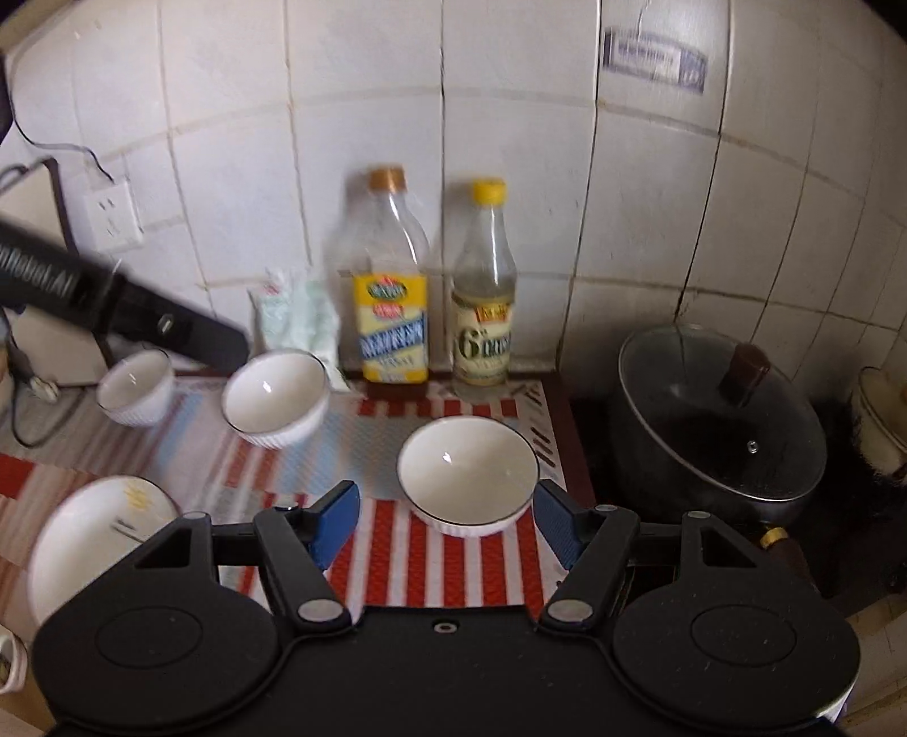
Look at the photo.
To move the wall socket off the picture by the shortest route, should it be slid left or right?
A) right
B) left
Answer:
B)
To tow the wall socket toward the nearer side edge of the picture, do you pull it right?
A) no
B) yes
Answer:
A)
